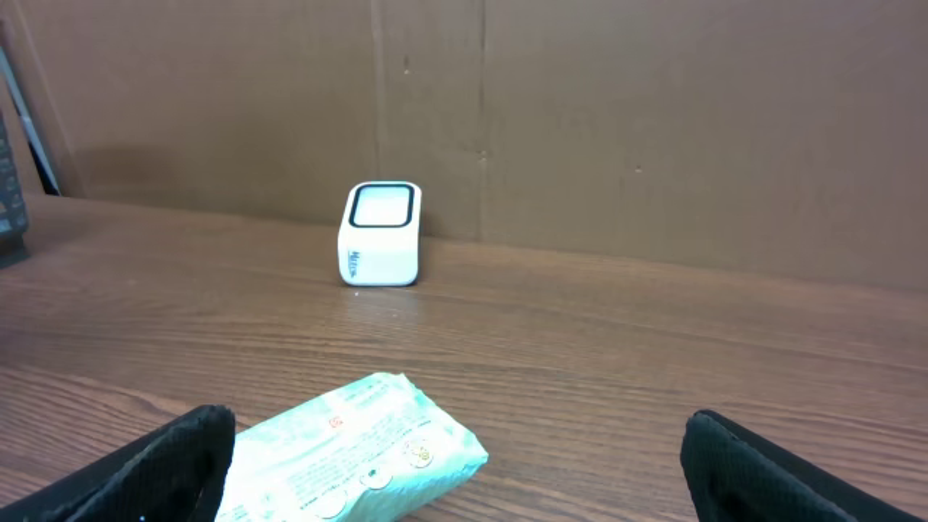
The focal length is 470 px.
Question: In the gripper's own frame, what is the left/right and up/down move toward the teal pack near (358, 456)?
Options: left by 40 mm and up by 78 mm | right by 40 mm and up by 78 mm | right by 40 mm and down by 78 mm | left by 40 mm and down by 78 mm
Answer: left by 40 mm and down by 78 mm

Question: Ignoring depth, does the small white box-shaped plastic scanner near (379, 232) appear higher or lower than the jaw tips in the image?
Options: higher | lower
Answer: higher

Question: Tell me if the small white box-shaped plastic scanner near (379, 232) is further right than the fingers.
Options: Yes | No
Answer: No

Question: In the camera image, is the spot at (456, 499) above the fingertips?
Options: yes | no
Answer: no

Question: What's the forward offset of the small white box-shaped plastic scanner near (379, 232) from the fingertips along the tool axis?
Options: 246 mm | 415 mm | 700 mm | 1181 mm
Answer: 415 mm

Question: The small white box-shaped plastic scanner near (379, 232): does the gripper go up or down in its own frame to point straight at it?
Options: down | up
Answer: down

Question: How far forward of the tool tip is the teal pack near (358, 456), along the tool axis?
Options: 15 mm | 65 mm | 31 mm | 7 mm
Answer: 65 mm

